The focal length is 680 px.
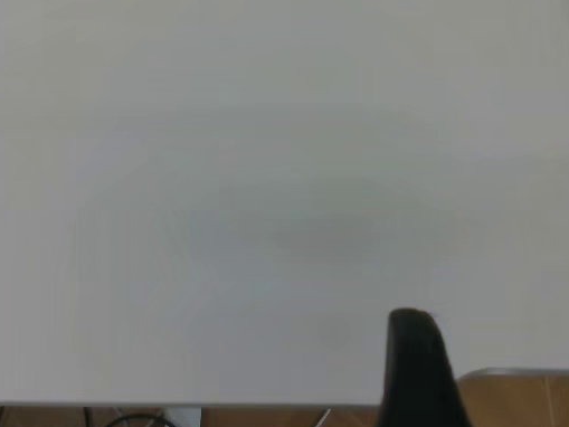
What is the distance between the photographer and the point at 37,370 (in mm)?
469

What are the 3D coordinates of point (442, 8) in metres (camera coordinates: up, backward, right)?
(0.177, -0.586, 0.135)

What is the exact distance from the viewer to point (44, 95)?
56.1cm

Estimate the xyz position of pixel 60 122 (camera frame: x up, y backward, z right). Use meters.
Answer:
(0.073, -0.550, -0.178)

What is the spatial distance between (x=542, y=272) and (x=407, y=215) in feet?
0.34

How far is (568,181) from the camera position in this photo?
51.3 cm

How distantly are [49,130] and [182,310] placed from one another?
0.616 ft

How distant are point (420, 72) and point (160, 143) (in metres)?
0.22

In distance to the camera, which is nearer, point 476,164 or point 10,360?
point 10,360

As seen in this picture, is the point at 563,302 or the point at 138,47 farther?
the point at 138,47

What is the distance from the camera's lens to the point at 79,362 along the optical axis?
0.47m

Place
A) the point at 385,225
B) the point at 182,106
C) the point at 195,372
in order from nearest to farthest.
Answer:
1. the point at 195,372
2. the point at 385,225
3. the point at 182,106

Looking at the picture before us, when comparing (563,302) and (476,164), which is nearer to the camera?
(563,302)

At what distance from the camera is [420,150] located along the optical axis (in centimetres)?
52.9

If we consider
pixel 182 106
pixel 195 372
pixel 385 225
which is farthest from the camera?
pixel 182 106

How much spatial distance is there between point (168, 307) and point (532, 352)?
25.0 centimetres

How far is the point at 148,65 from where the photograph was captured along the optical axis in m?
0.57

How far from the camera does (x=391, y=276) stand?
1.598 feet

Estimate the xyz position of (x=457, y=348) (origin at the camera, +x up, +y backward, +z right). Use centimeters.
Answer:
(-9.1, -46.4, 11.7)

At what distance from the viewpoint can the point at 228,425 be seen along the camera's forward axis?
1.18m

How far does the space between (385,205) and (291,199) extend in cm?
7.1

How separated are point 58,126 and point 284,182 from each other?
0.19 metres

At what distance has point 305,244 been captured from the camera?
50.0 centimetres
